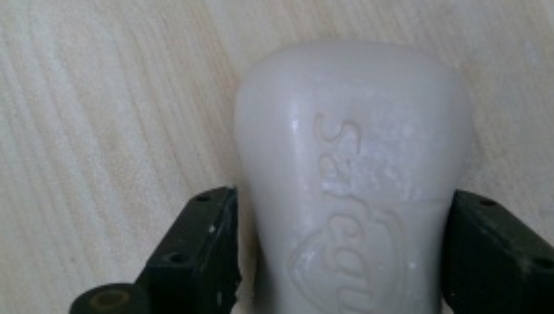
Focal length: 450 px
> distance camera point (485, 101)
Approximately 118 mm
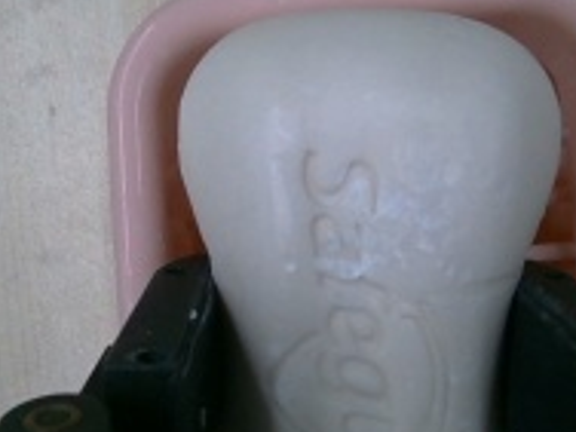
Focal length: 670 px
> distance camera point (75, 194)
Approximately 140 mm
